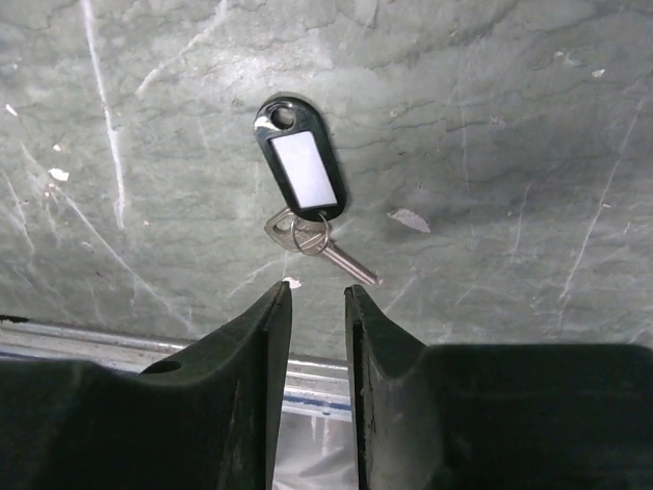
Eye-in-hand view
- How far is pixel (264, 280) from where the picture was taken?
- 19.6 centimeters.
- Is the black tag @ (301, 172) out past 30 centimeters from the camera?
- No.
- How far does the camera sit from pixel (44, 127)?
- 14.9 centimeters.
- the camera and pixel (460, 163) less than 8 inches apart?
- Yes.
